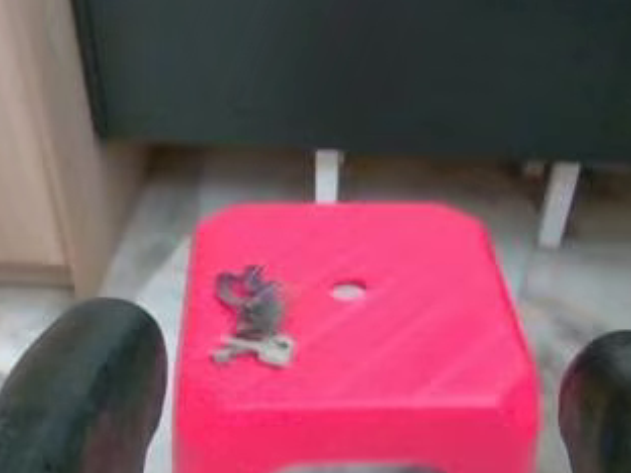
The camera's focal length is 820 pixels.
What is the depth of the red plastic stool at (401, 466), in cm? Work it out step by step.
True size ~ 26.4 cm
Opposite edges: (174, 465), (530, 468)
Size in pixels = sqrt((530 - 174)**2 + (468 - 465)**2) = 356 px
Depth = focal length * true size / size in pixels = 820 * 26.4 / 356 = 60.8 cm
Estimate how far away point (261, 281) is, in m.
0.64
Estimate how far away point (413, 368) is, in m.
0.58
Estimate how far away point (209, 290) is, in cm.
64.6
